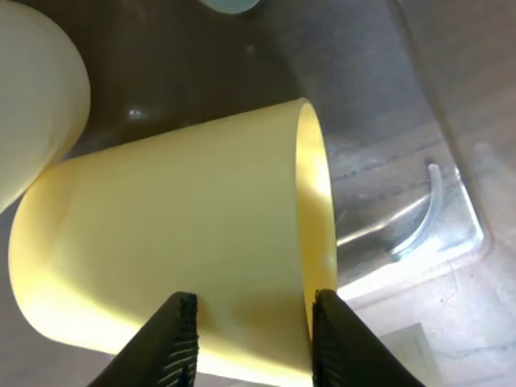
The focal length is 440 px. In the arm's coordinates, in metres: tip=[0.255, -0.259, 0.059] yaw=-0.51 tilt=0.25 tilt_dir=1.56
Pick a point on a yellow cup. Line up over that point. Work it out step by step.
Yellow cup: pixel (191, 211)
Going straight down, the gripper lands at: (240, 313)
Error right in the picture ≈ -0.011 m
Error up in the picture ≈ 0.024 m
Picture right, in the arm's axes = (cos(yaw), sin(yaw)) = (cos(-0.51), sin(-0.51)) = (0.873, -0.488)
Picture up, in the arm's axes = (-sin(yaw), cos(yaw)) = (0.488, 0.873)
Move = error right * picture right + error up * picture up = -0.011 * (0.873, -0.488) + 0.024 * (0.488, 0.873) = (0.002, 0.026) m
Target = tip + move = (0.255, -0.259) + (0.002, 0.026) = (0.257, -0.233) m
Length of the move = sqrt(0.002^2 + 0.026^2) = 0.026 m
Lined up already (within 0.02 m)? 0.026 >= 0.02, so no
